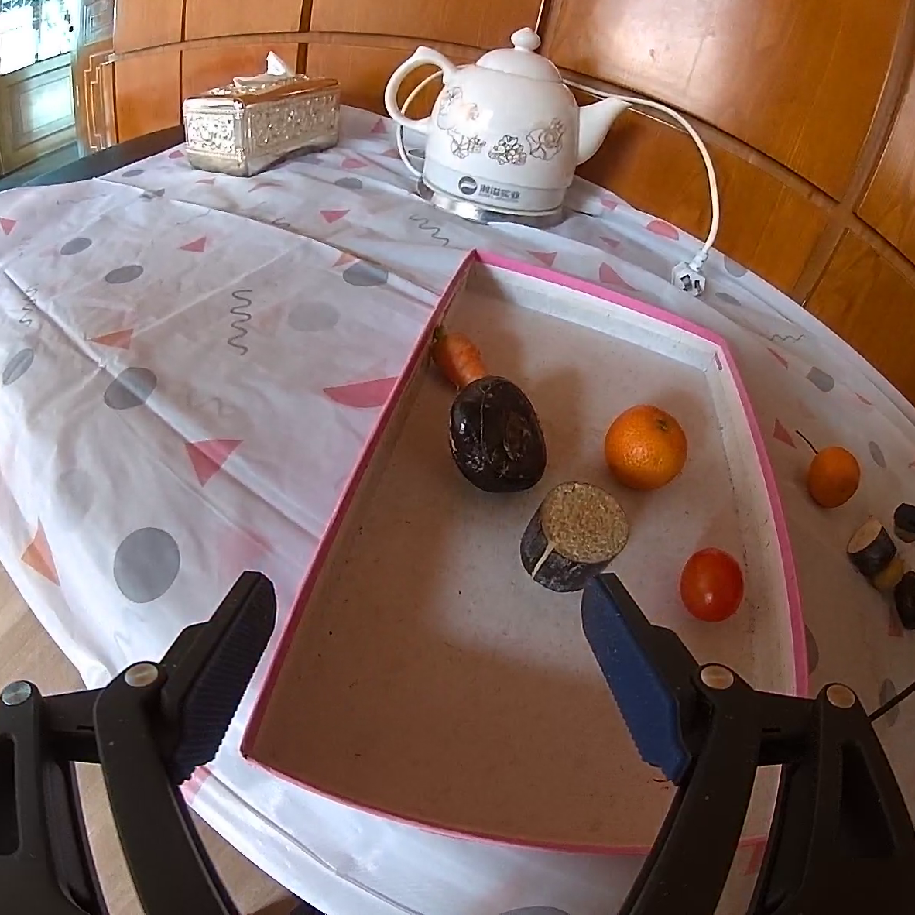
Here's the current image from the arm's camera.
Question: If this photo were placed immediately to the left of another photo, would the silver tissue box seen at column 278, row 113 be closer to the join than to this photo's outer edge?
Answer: No

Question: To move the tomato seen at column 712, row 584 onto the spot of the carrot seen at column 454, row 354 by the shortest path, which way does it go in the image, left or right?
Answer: Left

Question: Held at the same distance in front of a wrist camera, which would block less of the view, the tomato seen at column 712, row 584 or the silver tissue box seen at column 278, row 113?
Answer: The tomato

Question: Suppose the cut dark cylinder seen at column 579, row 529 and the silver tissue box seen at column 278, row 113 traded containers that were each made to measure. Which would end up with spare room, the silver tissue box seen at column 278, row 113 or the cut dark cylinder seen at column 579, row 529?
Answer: The cut dark cylinder

